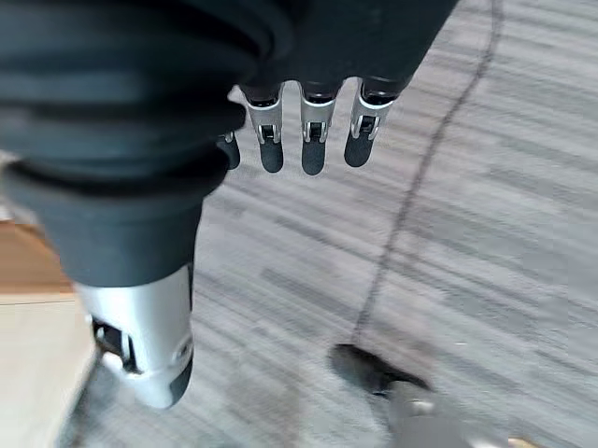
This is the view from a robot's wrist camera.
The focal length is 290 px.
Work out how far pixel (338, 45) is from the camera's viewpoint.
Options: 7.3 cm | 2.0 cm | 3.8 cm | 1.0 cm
7.3 cm
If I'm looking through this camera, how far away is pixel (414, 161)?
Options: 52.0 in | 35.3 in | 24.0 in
24.0 in
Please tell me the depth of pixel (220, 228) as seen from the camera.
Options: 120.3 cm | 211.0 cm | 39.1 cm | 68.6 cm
68.6 cm
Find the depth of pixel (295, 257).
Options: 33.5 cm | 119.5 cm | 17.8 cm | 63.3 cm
63.3 cm
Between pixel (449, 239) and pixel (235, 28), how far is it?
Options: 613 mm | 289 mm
613 mm
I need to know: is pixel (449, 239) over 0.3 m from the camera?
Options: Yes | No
Yes
